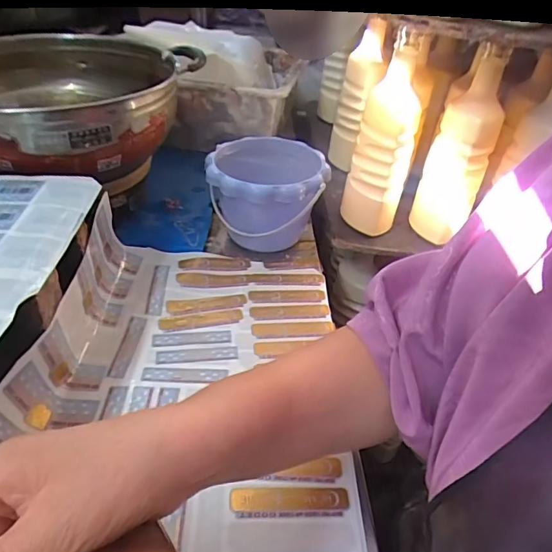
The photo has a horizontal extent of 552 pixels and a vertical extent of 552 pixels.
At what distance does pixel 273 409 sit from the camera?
0.27 metres

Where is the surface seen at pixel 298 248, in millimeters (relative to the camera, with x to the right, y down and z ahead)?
(32, -40, 669)

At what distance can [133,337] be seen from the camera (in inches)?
19.75

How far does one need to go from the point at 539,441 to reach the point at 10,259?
388mm

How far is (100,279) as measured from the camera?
20.94 inches

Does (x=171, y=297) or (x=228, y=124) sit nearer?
(x=171, y=297)

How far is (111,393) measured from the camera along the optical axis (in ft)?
1.46

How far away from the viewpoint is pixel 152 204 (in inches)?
28.21

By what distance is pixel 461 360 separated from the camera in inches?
11.05

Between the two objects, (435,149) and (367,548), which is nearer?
(367,548)

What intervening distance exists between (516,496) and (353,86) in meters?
0.76

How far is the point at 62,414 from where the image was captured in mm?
422

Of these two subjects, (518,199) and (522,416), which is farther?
(518,199)

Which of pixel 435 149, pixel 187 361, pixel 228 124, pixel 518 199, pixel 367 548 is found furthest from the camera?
pixel 228 124

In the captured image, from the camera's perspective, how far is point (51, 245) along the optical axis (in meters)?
0.40

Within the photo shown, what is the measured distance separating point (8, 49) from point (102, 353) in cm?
62.4

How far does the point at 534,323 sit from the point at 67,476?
234 millimetres

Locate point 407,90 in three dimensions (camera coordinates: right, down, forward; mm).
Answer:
(160, -226, 567)

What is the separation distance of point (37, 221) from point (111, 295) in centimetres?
14.0

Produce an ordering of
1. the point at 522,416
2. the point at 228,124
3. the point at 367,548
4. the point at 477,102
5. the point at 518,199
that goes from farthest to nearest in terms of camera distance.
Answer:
the point at 228,124 → the point at 477,102 → the point at 367,548 → the point at 518,199 → the point at 522,416

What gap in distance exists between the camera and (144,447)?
0.696ft

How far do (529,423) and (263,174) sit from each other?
0.53 meters

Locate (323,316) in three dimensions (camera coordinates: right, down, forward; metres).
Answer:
(0.056, 0.048, 0.554)
